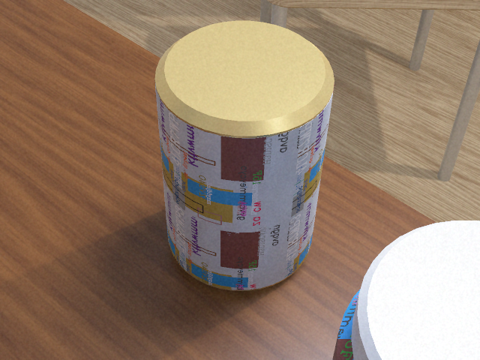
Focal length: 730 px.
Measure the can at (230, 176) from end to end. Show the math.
Physical size ≈ 12.5 cm
Endpoints: (215, 286), (253, 21)
Apparent size = √((253 - 215)² + (286 - 21)²) = 268 px
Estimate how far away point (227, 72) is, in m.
0.298
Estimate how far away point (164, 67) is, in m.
0.300
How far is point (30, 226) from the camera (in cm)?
38.3
